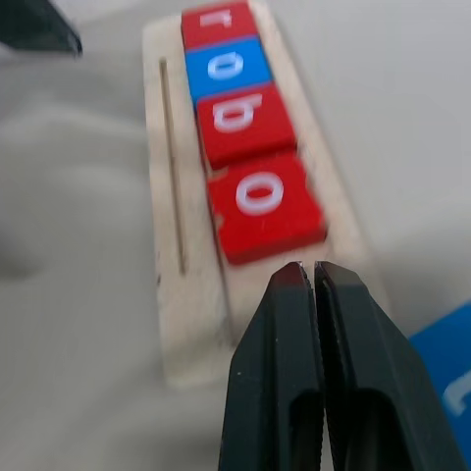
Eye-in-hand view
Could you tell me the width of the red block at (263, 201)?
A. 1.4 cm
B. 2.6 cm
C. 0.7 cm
B
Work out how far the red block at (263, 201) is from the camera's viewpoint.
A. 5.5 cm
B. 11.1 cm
B
